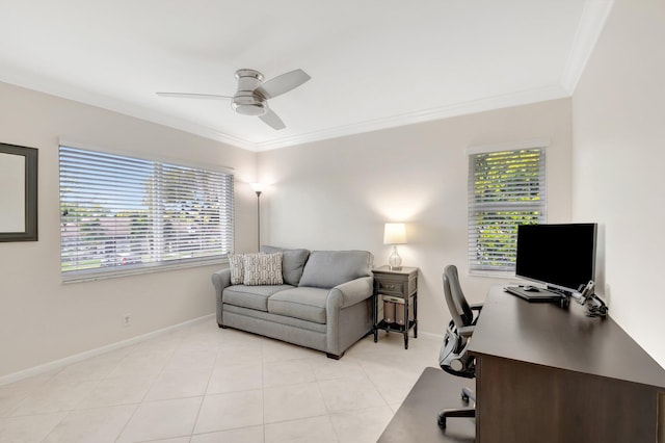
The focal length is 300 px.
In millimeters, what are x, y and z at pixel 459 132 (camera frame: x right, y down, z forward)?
(1401, -978, 3281)

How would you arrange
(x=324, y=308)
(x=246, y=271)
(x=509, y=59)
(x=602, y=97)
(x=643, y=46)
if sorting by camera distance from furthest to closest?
1. (x=246, y=271)
2. (x=324, y=308)
3. (x=509, y=59)
4. (x=602, y=97)
5. (x=643, y=46)

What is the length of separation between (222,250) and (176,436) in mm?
2764

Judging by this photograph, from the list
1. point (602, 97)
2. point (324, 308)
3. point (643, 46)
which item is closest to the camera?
point (643, 46)

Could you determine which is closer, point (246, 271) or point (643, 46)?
point (643, 46)

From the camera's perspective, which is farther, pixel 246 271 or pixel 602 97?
pixel 246 271

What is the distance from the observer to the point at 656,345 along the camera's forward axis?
3.83 feet

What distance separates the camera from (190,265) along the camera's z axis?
3.89 m

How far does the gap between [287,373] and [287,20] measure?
8.91 feet

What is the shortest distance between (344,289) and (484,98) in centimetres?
243

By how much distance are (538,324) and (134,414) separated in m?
2.60

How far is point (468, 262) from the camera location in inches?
127

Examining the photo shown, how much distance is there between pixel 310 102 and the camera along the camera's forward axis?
3.13 meters

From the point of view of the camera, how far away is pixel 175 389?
2.38m

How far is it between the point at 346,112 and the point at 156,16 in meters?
2.04

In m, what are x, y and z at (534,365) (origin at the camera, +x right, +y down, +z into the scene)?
(0.73, 0.52, 1.07)

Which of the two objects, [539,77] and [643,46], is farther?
[539,77]

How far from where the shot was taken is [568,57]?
2322mm

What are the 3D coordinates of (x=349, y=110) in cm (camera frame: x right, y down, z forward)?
(19, -126, 339)

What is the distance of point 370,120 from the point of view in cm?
369

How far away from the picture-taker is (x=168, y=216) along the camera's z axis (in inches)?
145

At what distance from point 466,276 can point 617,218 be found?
1750mm

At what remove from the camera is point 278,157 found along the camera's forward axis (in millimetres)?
4652
